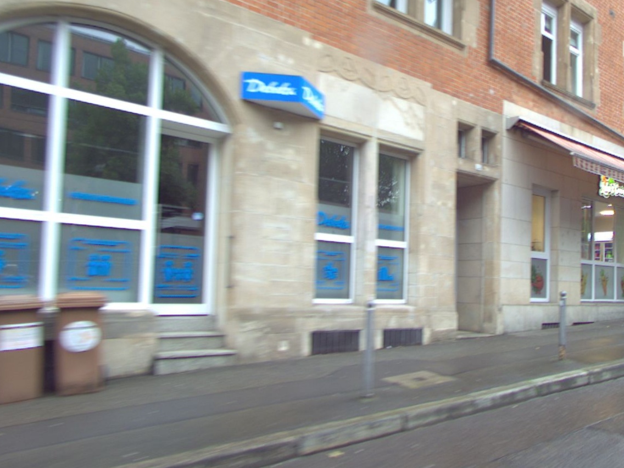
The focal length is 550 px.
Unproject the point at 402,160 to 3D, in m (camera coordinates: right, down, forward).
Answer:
(1.49, -1.16, 8.93)

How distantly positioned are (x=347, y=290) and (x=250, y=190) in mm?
2318

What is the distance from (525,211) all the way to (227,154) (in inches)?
238

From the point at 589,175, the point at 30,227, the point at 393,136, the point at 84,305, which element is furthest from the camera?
the point at 589,175

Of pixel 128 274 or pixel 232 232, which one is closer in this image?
pixel 128 274

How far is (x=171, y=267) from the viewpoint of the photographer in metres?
6.84

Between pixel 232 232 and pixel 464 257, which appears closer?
pixel 232 232

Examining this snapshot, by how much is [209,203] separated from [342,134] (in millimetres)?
2191

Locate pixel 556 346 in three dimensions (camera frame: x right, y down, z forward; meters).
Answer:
(3.77, 1.67, 8.13)

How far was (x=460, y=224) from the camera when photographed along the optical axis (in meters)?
10.6

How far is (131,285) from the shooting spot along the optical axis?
20.7 feet

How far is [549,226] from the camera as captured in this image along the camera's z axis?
11118 millimetres

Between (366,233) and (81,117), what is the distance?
20.2ft

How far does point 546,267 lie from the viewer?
11026 millimetres

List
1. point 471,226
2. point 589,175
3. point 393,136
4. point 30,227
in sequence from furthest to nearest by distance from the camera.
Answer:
point 589,175 > point 471,226 > point 393,136 > point 30,227

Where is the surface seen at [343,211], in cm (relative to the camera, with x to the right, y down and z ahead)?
(47, -32, 810)

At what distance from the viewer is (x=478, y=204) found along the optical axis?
1024 cm

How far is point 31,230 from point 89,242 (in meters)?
0.56

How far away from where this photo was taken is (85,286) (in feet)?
19.8

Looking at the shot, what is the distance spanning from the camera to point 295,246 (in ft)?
23.7

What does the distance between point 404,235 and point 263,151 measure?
119 inches

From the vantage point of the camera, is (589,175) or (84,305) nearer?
(84,305)

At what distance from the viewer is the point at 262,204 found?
6975 millimetres
